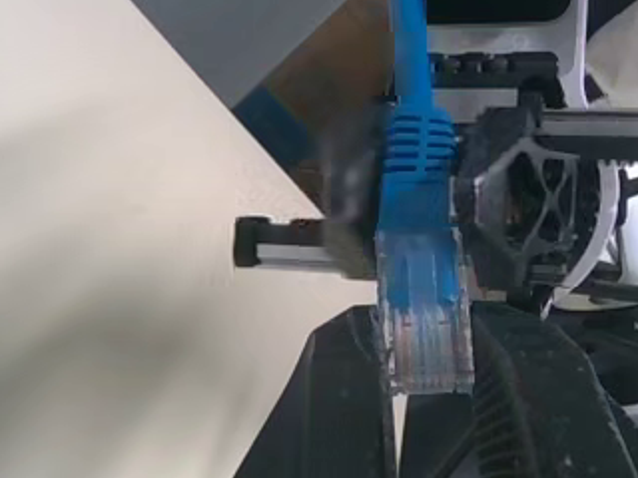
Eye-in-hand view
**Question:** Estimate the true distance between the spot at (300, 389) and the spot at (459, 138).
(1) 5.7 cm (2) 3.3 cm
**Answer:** (1) 5.7 cm

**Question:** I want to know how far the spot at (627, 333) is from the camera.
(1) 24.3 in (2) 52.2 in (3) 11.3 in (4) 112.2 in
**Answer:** (3) 11.3 in

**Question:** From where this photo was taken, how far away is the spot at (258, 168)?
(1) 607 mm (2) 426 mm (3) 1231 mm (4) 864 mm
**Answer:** (1) 607 mm

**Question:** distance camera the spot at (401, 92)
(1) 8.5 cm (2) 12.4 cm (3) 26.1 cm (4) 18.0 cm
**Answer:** (2) 12.4 cm

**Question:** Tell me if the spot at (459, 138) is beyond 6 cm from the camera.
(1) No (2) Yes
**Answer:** (2) Yes

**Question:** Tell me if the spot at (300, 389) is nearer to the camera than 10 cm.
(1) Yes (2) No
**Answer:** (1) Yes

